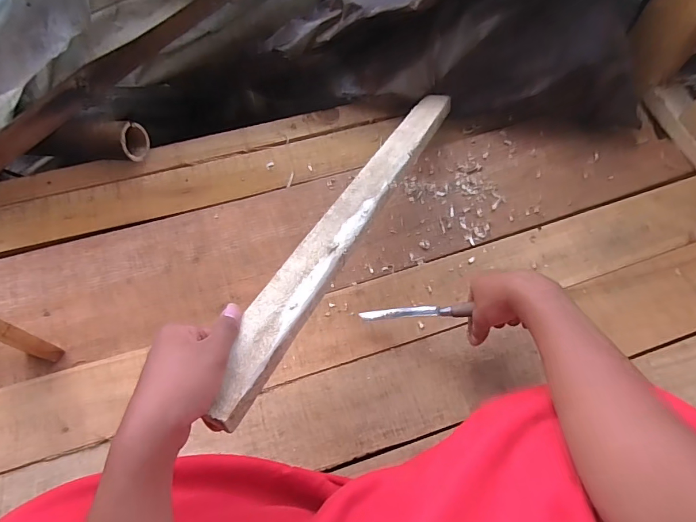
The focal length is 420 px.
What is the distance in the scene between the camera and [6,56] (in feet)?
1.84

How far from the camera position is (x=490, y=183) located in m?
0.74

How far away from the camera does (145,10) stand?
0.65 metres

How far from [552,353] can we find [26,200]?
0.81m

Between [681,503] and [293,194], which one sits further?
[293,194]

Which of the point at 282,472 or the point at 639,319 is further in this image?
the point at 639,319

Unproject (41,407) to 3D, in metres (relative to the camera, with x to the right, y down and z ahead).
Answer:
(-0.408, 0.195, 0.531)

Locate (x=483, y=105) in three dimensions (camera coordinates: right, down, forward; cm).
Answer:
(24.5, -28.5, 78.6)

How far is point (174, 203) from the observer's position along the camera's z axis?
0.69 m

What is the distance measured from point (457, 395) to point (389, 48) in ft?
1.94

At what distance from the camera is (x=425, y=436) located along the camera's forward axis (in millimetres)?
560

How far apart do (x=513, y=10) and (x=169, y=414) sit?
0.79 metres

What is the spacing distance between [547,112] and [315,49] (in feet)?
1.41

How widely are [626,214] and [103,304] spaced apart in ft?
2.81

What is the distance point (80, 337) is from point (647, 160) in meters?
0.98

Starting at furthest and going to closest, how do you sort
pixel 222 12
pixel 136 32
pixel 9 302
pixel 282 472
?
pixel 222 12
pixel 136 32
pixel 9 302
pixel 282 472

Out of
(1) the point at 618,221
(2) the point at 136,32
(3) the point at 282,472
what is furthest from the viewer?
(1) the point at 618,221

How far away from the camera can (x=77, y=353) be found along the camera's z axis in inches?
22.80

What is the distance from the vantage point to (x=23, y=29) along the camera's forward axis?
22.10 inches

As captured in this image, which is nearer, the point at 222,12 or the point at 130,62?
the point at 130,62

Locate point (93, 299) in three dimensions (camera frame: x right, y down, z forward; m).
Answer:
(-0.385, 0.059, 0.609)

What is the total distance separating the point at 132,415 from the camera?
28.8cm

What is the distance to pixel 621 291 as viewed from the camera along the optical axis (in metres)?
0.67
